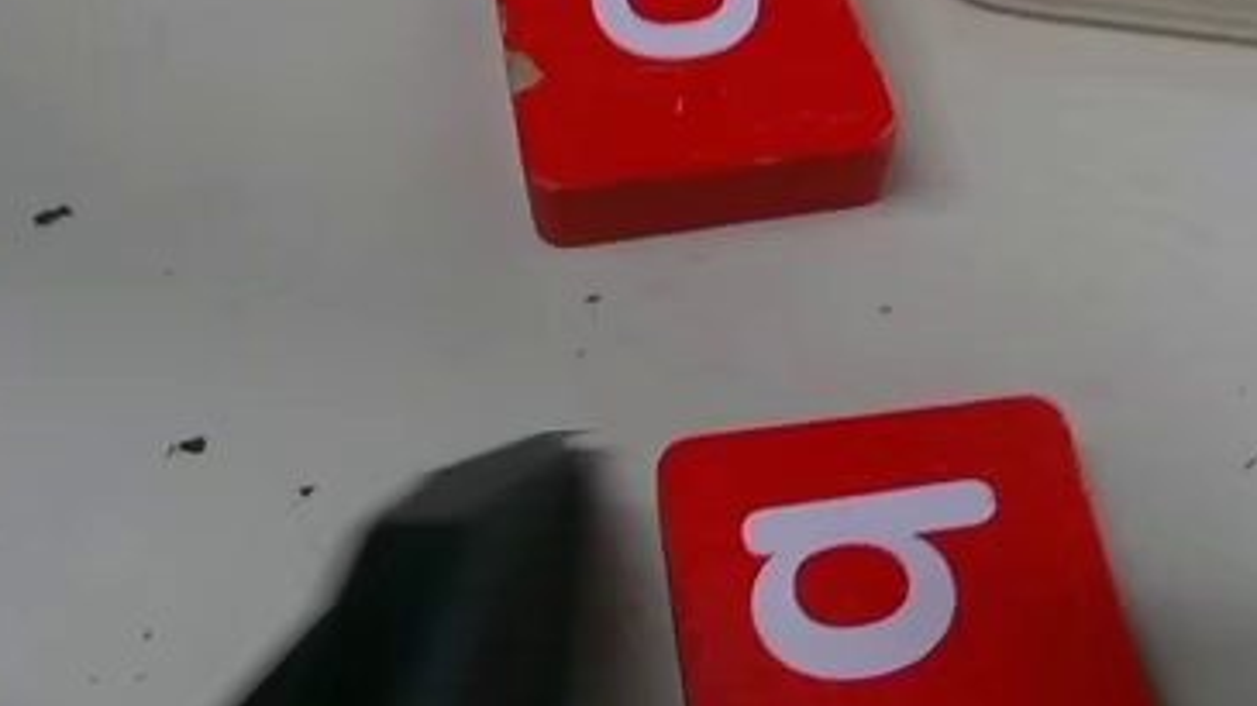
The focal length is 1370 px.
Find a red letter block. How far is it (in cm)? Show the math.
Position in the image: (693, 80)
Edge pixels: (512, 82), (860, 31)
Size in the image = √((860 − 512)² + (82 − 31)²) = 352 px
Actual size ≈ 2.9 cm
Distance = focal length × actual size ÷ size in the image = 1370 × 2.9 ÷ 352 = 11.3 cm
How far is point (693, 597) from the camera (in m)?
0.09
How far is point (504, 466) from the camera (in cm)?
9.6
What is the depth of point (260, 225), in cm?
10.9
